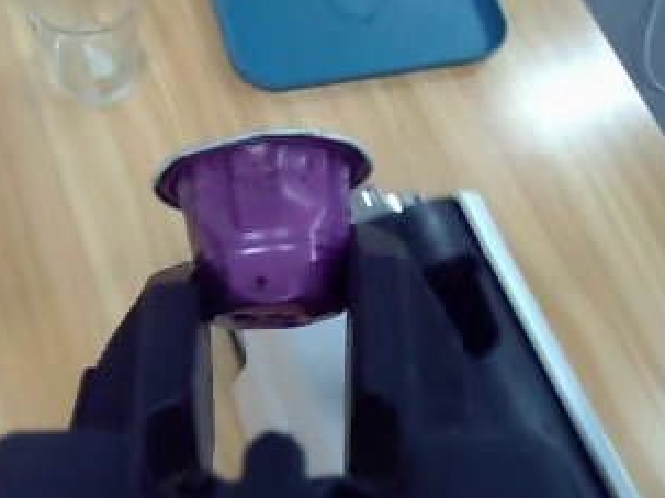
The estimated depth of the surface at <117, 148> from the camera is 45.7 cm.
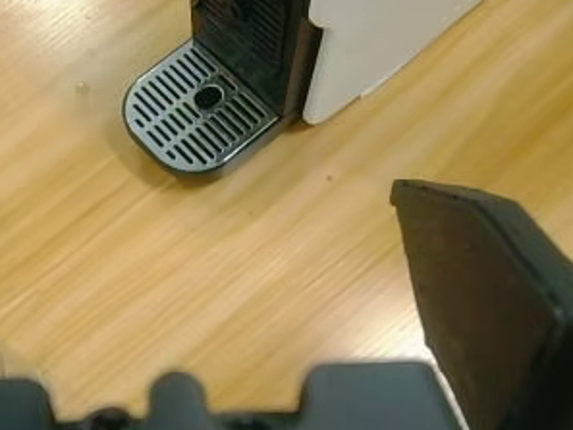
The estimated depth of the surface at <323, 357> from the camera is 34.0 cm.
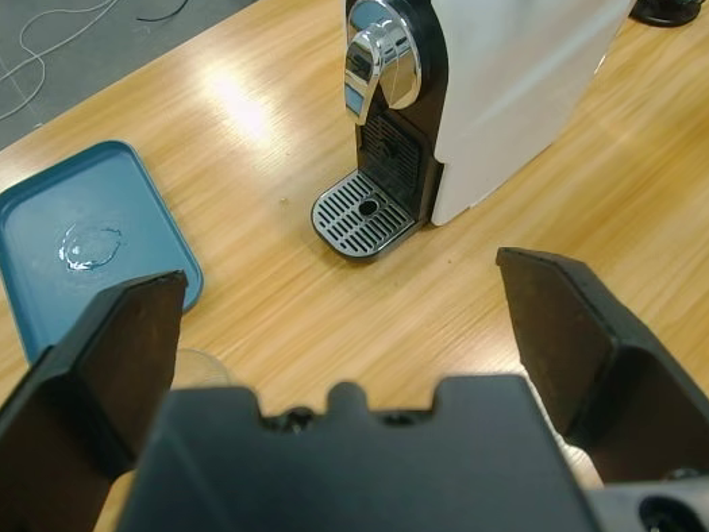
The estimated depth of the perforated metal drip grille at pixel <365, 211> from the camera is 38.4 cm.
